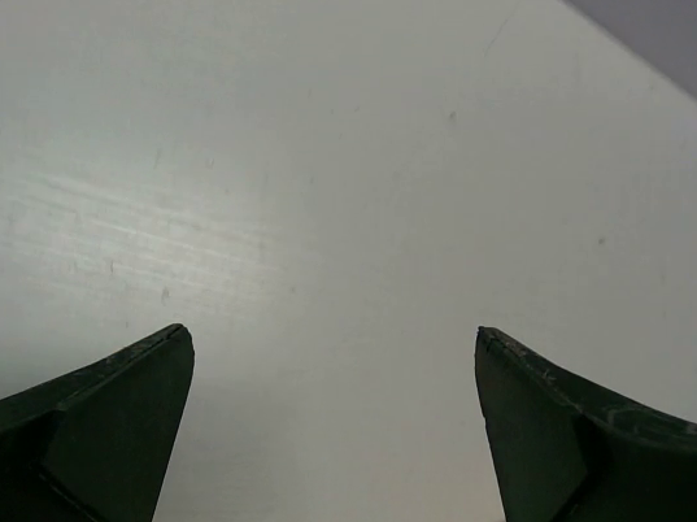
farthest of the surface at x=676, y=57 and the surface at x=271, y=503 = the surface at x=676, y=57
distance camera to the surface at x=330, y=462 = 33.0 cm
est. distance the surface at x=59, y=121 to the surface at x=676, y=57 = 59.1 cm
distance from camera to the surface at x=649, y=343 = 52.1 cm
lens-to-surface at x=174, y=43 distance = 30.5 cm
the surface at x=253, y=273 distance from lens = 31.6 cm
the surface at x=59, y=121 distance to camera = 27.1 cm
